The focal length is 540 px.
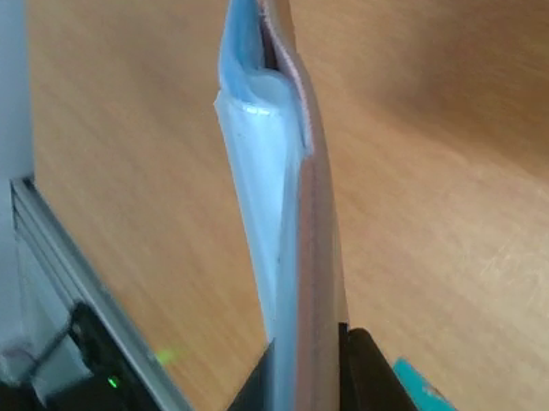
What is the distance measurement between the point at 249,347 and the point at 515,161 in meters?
0.22

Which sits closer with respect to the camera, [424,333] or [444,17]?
[444,17]

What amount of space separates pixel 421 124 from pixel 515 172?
1.57 inches

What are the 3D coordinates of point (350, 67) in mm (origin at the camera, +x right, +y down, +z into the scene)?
(31, -56, 215)

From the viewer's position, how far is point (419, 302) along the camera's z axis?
0.22 m

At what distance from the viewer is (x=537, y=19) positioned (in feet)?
0.50

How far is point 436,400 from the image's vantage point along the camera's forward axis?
0.23 m

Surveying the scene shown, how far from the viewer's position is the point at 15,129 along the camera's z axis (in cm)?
65.2

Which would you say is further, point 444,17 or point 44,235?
point 44,235

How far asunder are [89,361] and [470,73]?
0.49m

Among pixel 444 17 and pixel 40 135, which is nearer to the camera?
pixel 444 17

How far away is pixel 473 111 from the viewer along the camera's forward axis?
177 mm

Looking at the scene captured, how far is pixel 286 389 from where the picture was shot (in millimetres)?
70

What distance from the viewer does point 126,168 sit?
41.6cm

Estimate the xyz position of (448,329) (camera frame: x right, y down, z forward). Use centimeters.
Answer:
(6.9, 4.9, 21.2)

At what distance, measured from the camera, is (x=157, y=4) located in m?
0.32

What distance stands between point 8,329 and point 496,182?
81.9cm
